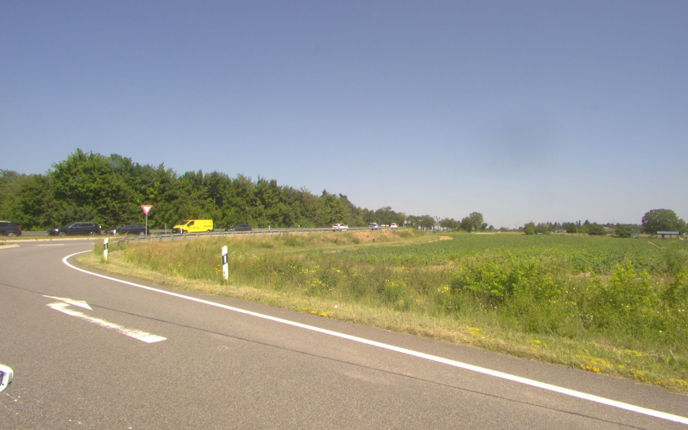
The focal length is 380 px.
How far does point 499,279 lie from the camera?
907cm

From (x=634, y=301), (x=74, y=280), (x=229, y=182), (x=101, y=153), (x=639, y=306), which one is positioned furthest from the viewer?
(x=229, y=182)

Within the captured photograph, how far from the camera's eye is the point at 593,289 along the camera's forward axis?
850cm

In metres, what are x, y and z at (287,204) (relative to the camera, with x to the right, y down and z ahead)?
(-11.37, -1.96, 76.92)

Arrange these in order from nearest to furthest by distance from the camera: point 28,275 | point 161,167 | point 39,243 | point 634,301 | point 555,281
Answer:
point 634,301 < point 555,281 < point 28,275 < point 39,243 < point 161,167

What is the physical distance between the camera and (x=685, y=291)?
692cm

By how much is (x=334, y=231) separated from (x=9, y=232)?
43.0 meters

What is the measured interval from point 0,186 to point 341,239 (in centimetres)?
5843

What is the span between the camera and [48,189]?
158ft

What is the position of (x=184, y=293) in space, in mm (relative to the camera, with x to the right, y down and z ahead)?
(-3602, 1723, 8717)

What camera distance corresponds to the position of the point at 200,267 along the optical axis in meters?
12.9

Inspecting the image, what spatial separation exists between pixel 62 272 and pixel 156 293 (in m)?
6.14

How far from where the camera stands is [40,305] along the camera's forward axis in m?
7.15

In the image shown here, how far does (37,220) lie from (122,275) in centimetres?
4607

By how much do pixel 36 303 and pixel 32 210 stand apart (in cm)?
5044

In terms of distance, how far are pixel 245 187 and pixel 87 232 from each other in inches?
1346

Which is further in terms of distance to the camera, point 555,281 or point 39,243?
point 39,243

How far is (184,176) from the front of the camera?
212 ft

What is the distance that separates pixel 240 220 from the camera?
6605cm

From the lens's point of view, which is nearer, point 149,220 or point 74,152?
point 74,152

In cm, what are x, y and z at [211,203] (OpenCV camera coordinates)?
(-2125, -173, 6179)

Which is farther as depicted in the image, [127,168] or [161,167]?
[161,167]

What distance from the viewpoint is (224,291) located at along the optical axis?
8.84 meters
